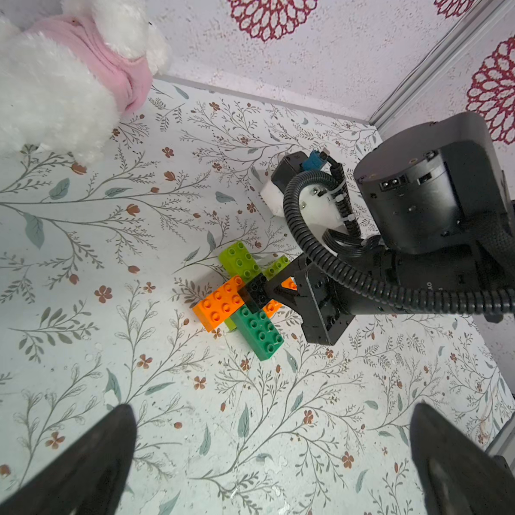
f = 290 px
Input: Relative distance to fingertips: is the orange brick at <216, 308> or the white plush toy closer?
Output: Looks like the orange brick.
